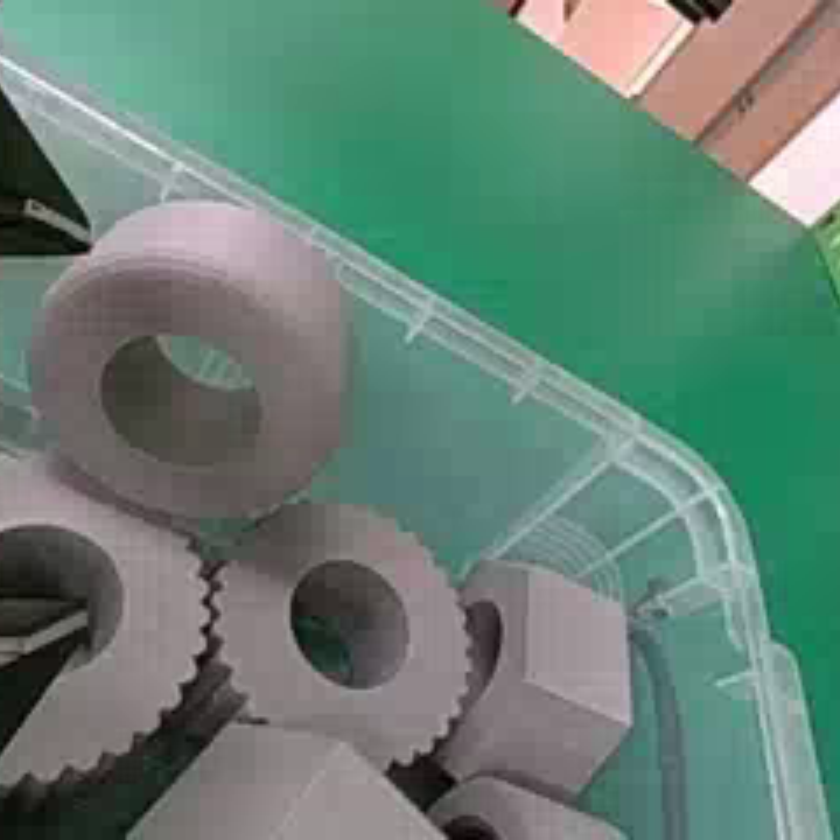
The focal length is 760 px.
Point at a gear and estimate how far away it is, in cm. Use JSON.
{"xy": [330, 568], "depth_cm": 29.6}
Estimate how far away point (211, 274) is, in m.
0.212
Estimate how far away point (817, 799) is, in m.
0.234
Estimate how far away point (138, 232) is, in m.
0.220
